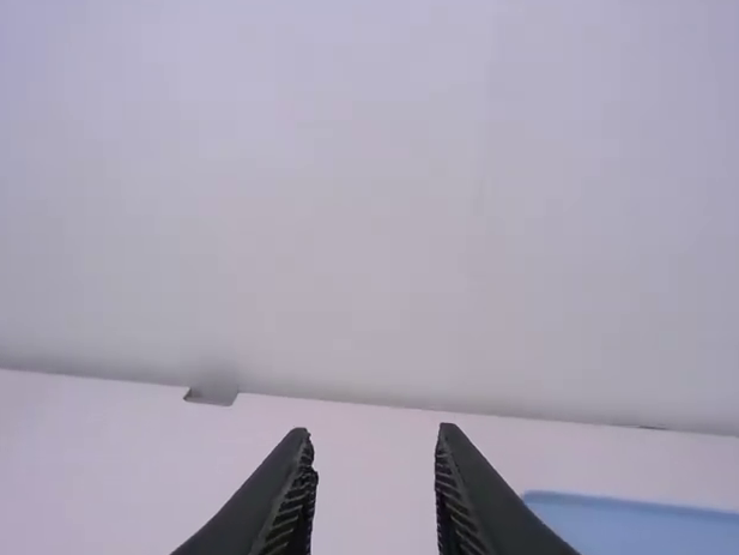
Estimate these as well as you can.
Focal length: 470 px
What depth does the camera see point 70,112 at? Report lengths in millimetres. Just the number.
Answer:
549
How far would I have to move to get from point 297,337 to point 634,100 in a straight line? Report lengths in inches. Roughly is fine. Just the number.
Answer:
19
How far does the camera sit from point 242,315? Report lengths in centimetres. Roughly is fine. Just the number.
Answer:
61
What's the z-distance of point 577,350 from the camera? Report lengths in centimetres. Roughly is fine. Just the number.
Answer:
59
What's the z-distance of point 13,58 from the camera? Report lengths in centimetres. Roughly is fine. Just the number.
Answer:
54
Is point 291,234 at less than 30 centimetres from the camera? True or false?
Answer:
False.
